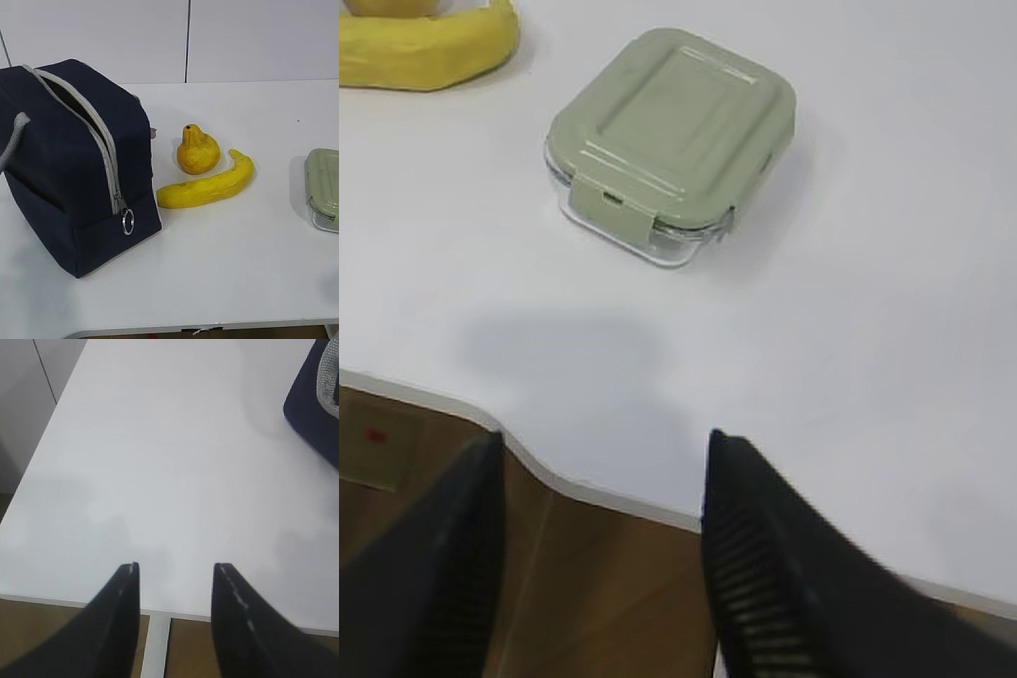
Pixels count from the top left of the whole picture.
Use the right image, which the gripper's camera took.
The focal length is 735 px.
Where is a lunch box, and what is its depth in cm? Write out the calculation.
Location: (671, 137)
Opposite edges: (587, 86), (749, 199)
Span in the image = √((749 - 587)² + (199 - 86)²) = 198 px
Real span ≈ 10.8 cm
Depth = focal length · real span / span in the image = 735 · 10.8 / 198 = 40.1 cm
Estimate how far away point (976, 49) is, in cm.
57.4
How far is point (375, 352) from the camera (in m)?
0.358
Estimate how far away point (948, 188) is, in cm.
48.3
